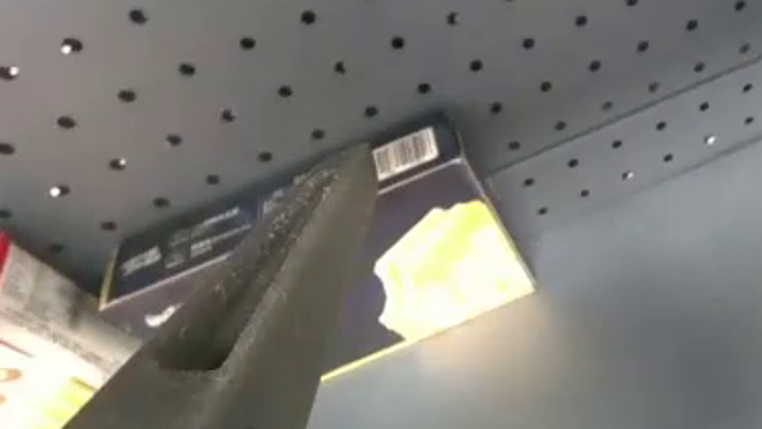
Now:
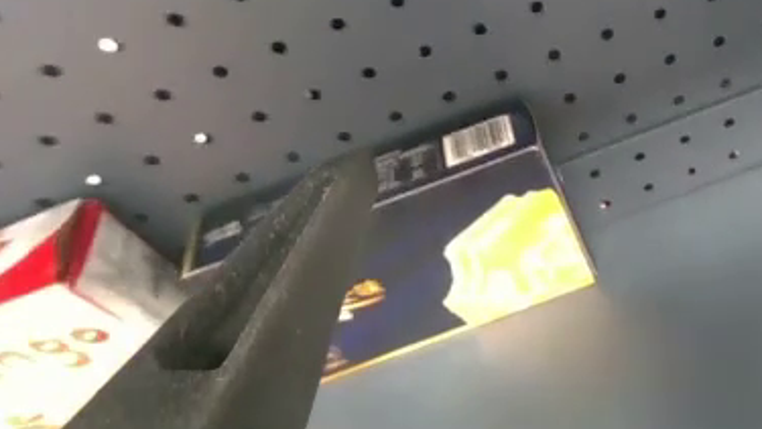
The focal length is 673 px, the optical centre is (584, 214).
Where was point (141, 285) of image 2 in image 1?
[55, 319]
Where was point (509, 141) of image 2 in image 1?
[432, 154]
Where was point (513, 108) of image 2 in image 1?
[435, 121]
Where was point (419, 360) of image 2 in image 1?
[358, 379]
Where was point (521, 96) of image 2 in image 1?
[444, 108]
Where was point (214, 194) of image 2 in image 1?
[132, 220]
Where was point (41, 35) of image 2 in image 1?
out of view
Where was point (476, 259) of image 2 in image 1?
[408, 274]
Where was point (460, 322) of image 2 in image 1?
[398, 338]
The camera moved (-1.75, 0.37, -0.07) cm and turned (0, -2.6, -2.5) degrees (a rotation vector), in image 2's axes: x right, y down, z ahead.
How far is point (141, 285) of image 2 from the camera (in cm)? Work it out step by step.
In image 1: (55, 319)
Lens distortion: too large to triangulate
Estimated depth ≈ 28.2 cm
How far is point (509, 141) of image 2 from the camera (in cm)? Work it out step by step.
In image 1: (432, 154)
Lens distortion: small
Without the rotation = (432, 154) rotated by (0, 2.6, 2.5) degrees = (467, 149)
Disparity in x = 467 − 509 = -42 px
Pixels from centre = 467 − 584 = -117 px
Depth = (focal length × move right − pixels from centre × move ahead) / disparity = (673 × (-1.75) − (-117) × (-0.07)) / (-42) = (-1177.75 − 8.19) / (-42) = -1185.94 / (-42) = 28.2 cm
